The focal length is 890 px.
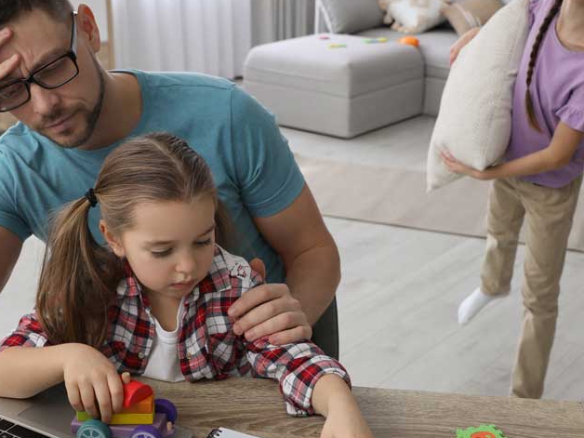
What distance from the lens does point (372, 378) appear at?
2.36 meters

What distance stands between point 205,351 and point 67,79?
431 mm

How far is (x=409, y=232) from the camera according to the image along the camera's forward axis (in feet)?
11.0

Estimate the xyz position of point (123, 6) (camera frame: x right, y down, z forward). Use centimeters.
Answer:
(-93, -118, 494)

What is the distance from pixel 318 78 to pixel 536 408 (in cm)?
349

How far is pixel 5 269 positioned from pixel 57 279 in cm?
28

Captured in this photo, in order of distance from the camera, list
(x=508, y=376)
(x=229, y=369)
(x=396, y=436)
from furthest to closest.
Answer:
1. (x=508, y=376)
2. (x=229, y=369)
3. (x=396, y=436)

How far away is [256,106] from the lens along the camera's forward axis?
143 centimetres

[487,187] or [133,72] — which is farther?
[487,187]

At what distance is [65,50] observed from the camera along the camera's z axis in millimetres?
1229

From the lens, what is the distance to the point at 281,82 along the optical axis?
4.54m

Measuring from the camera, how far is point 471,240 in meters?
3.26

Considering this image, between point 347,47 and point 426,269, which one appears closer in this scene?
point 426,269

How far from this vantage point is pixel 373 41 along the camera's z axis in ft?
15.6

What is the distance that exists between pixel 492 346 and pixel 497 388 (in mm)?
224

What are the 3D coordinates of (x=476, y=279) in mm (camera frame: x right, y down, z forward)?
(608, 199, 2944)

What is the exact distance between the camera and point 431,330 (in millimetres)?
2624

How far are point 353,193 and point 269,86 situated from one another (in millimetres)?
1141

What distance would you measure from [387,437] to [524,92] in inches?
51.1

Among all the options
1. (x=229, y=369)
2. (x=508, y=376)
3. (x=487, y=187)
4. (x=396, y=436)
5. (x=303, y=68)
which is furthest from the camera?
(x=303, y=68)

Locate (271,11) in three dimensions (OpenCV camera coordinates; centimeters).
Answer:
(-13, -133, 575)

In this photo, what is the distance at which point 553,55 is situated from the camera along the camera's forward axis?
2.01m

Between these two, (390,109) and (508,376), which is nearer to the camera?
(508,376)
